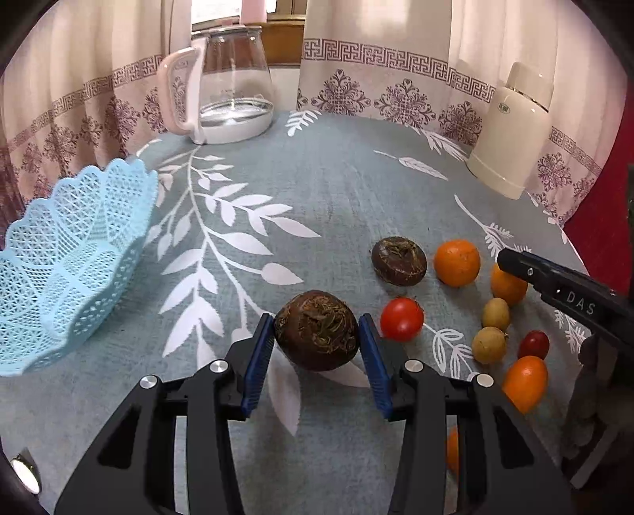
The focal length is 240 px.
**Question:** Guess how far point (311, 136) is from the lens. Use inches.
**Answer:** 13.5 in.

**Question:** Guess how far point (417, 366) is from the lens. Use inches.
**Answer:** 2.9 in.

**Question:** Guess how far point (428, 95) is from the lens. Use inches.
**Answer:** 16.4 in.

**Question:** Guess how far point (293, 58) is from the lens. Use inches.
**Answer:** 16.2 in.

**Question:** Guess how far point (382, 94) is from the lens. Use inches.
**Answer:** 17.7 in.

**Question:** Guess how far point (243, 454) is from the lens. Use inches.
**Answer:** 3.5 in.

